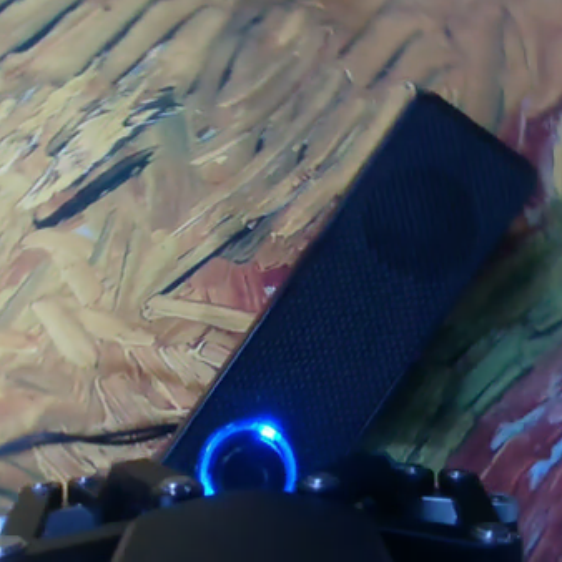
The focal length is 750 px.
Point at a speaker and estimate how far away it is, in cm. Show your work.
Position in the image: (436, 197)
Edges: (292, 273), (416, 360)
Size in the image = √((416 - 292)² + (360 - 273)²) = 151 px
Physical size ≈ 5.7 cm
Distance from the camera = focal length · physical size / size in the image = 750 · 5.7 / 151 = 28.3 cm
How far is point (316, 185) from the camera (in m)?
0.34
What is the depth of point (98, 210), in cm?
34.3
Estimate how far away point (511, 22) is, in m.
0.35
